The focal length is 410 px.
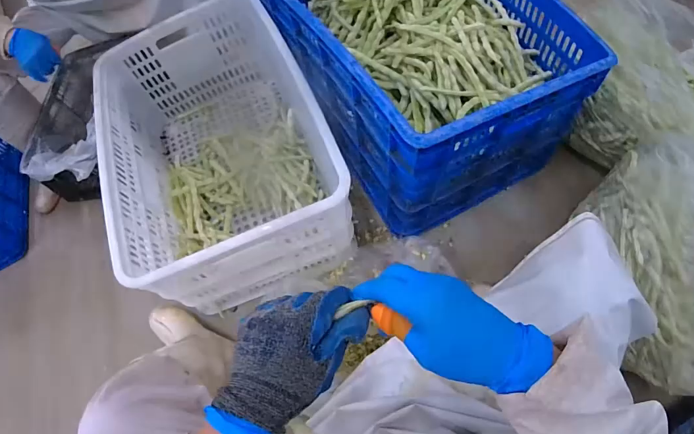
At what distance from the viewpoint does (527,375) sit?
0.247m

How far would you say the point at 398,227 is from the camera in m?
0.867

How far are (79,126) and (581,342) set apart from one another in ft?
4.261

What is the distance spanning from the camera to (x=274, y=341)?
28.6 centimetres

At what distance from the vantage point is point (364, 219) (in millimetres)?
930

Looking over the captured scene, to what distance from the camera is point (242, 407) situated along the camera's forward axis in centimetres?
26.7

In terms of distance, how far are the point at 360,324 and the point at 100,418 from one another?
1.119ft

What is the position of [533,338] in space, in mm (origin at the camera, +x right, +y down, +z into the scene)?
(140, 82, 267)

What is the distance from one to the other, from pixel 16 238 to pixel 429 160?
3.947 feet

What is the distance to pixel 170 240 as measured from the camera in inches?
34.00

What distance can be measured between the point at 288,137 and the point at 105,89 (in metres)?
0.438

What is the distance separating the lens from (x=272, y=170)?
929mm

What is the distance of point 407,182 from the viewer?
64.9 cm

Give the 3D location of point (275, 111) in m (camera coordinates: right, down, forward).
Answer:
(-0.184, -0.288, 1.060)

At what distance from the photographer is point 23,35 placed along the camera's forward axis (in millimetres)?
621

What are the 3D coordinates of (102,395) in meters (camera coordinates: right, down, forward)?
(-0.298, 0.212, 0.395)

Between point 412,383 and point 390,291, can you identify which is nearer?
point 390,291

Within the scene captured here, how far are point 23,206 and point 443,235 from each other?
129.0cm

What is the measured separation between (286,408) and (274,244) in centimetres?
41.8
